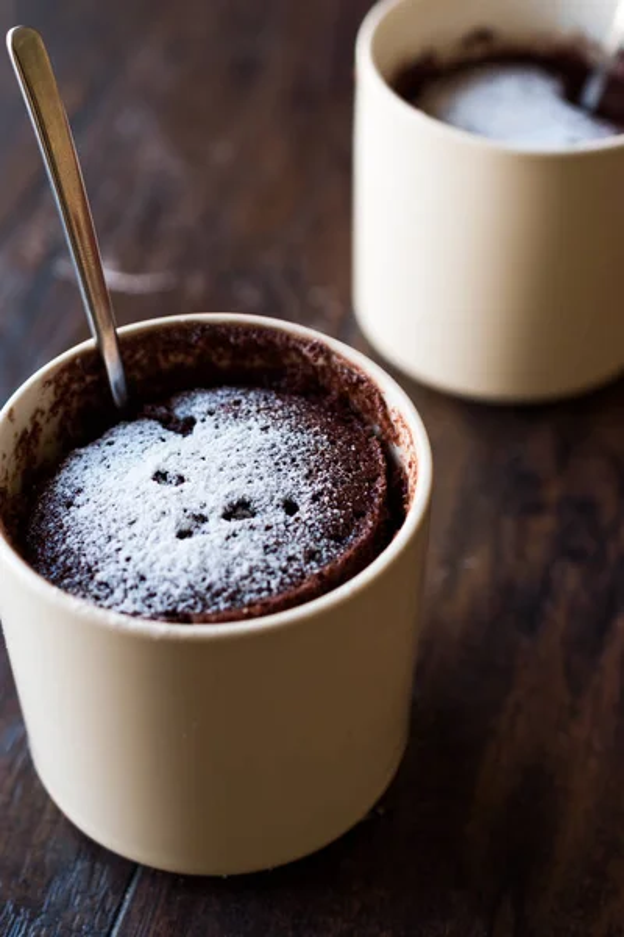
Query: Distance of the metal spoon at pixel column 69, row 192 from the lens? (Unit: centimetres)
Result: 40.7 cm
Query: Kindly provide the distance between the chocolate mug cake at pixel column 219, row 502 and the metal spoon at pixel column 69, row 192. (Unit: centimetres)
Result: 7.1 cm
Query: Work out how far the surface at column 198, row 514 is from the surface at column 524, row 203. (Unit: centimetres)
Result: 15.0 cm
Query: How far is the surface at column 517, row 778 located from the surface at column 476, row 781? (Unit: centimetres)
Result: 1.0 cm
Query: Do you think the surface at column 524, row 203 or the chocolate mug cake at pixel column 219, row 502 is closer to the camera?
Result: The chocolate mug cake at pixel column 219, row 502
Query: What depth does the camera see the surface at column 517, row 778 at? (Unit: centimetres)
Result: 45.6 cm
Query: how far away is the surface at column 476, row 781 from the camera in this shot
(Unit: centimetres)
Result: 45.5 cm
